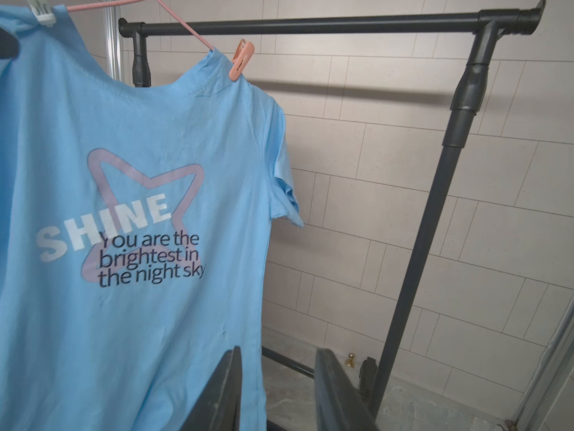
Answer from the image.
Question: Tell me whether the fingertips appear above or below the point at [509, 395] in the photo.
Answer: Above

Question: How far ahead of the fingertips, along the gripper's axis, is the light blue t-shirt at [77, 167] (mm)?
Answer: Approximately 202 mm

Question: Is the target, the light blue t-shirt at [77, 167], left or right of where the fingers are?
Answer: Left

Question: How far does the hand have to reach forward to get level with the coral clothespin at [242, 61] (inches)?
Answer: Approximately 14.7 in

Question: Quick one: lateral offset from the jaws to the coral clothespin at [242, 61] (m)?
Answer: 0.055 m to the left

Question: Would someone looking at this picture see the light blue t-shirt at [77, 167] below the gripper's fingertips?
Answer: No

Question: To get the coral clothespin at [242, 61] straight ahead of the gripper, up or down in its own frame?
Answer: Up

